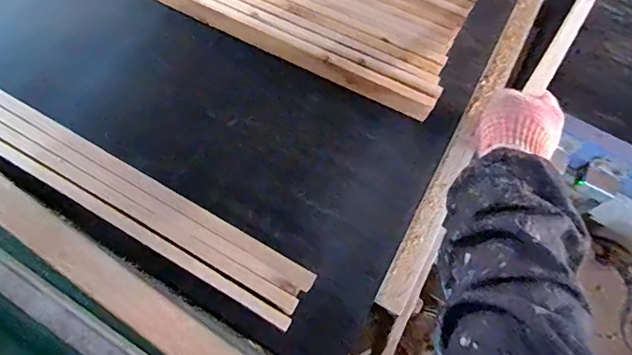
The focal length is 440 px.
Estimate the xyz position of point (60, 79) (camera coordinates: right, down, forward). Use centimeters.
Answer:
(-41.7, -15.9, 66.5)

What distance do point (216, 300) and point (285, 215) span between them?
0.15 meters

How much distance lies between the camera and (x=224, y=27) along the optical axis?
629 mm

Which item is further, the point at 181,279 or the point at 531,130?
the point at 181,279

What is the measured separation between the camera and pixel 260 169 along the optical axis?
0.60 m

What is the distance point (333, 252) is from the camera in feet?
1.88

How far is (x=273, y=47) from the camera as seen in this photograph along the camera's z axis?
0.63 meters

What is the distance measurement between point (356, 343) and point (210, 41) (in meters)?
0.46

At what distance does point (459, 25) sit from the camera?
0.65 m

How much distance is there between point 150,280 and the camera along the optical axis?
583 mm

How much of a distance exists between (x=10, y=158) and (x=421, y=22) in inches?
23.29

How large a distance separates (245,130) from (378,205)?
0.21m

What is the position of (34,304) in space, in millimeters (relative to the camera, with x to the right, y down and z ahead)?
(-350, 158, 525)

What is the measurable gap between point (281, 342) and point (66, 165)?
0.35 m

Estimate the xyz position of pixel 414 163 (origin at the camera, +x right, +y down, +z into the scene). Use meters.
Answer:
(0.134, -0.020, 0.620)

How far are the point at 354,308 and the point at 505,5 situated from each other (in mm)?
538

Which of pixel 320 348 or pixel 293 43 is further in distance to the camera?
pixel 293 43

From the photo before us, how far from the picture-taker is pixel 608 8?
0.73 m

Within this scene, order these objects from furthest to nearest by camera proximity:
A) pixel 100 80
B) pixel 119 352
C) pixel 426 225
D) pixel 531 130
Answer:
pixel 100 80, pixel 426 225, pixel 119 352, pixel 531 130

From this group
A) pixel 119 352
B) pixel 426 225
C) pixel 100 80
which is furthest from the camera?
pixel 100 80

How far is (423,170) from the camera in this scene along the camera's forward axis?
2.024 ft

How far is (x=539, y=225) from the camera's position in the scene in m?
0.38

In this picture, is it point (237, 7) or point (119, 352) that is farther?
point (237, 7)
